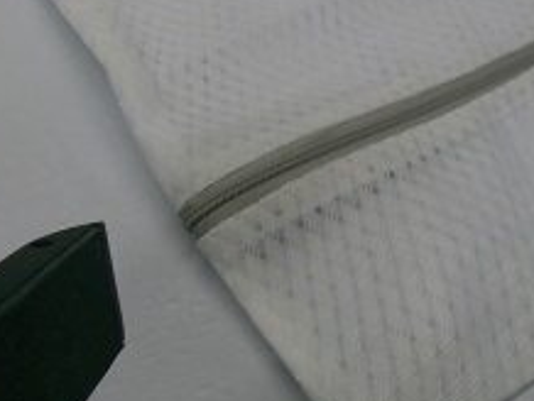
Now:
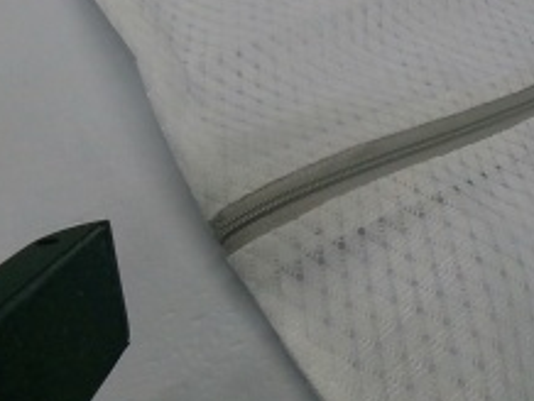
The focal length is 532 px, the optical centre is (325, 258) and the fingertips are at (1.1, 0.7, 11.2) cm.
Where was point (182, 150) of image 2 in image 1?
[151, 150]
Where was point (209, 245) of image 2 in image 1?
[182, 235]
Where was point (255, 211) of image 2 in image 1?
[218, 198]
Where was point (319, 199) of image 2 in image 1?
[277, 183]
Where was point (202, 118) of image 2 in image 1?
[170, 121]
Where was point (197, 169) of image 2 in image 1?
[165, 166]
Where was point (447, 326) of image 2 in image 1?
[399, 288]
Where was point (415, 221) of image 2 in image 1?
[369, 196]
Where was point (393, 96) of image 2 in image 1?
[350, 86]
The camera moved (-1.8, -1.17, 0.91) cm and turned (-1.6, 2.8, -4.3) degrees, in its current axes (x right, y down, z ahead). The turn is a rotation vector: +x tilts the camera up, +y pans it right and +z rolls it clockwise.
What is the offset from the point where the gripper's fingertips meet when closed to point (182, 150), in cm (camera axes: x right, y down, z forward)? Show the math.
Same point in image 1: (151, 150)
Lens distortion: small
Without the rotation = (151, 150) rotated by (1.6, -2.8, 4.3) degrees = (130, 118)
Parallax in x = 130 - 182 = -52 px
Pixels from centre = 130 - 325 = -195 px
Depth = (focal length * move right - pixels from centre * move ahead) / parallax = (532 * (-1.8) - (-195) * 0.91) / (-52) = (-957.6 - (-177.45)) / (-52) = -780.15 / (-52) = 15.0 cm
Right of the camera = (x - centre x) * depth / focal length = (182 - 325) * 15.0 / 532 = -4.0 cm
Down from the camera = (y - centre y) * depth / focal length = (150 - 258) * 15.0 / 532 = -3.0 cm
Offset = (right, down, depth) - fingertips = (-4.0, -3.0, 15.0) - (1.1, 0.7, 11.2) = (-5.1, -3.7, 3.8) cm
Between the fingers? no
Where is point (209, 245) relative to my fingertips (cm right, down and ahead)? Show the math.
Same point in image 1: (182, 235)
Lens distortion: small
Without the rotation = (182, 235) rotated by (1.6, -2.8, 4.3) degrees = (156, 208)
Parallax in x = 156 - 209 = -53 px
Pixels from centre = 156 - 325 = -169 px
Depth = (focal length * move right - pixels from centre * move ahead) / parallax = (532 * (-1.8) - (-169) * 0.91) / (-53) = (-957.6 - (-153.79)) / (-53) = -803.81 / (-53) = 15.2 cm
Right of the camera = (x - centre x) * depth / focal length = (209 - 325) * 15.2 / 532 = -3.3 cm
Down from the camera = (y - centre y) * depth / focal length = (245 - 258) * 15.2 / 532 = -0.4 cm
Offset = (right, down, depth) - fingertips = (-3.3, -0.4, 15.2) - (1.1, 0.7, 11.2) = (-4.4, -1.1, 4.0) cm
Between the fingers? no
